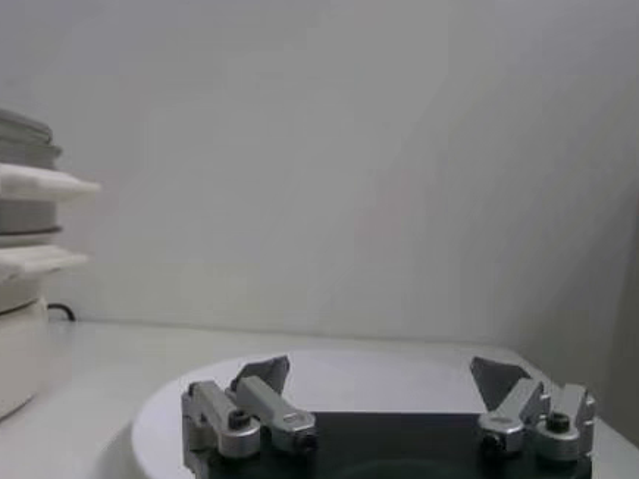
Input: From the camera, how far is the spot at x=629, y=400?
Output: Looking through the camera, the spot at x=629, y=400 is about 0.705 m away.
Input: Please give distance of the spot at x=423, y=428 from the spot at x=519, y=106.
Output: Straight-line distance, the spot at x=423, y=428 to the spot at x=519, y=106: 0.636 m.
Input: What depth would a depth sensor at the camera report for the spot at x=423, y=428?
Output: The distance from the camera to the spot at x=423, y=428 is 0.153 m.
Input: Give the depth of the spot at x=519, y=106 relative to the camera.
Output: The spot at x=519, y=106 appears at a camera distance of 0.678 m.
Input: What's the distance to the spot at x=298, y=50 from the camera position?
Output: The distance between the lens and the spot at x=298, y=50 is 0.682 m.
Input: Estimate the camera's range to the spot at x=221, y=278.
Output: The spot at x=221, y=278 appears at a camera distance of 0.705 m.
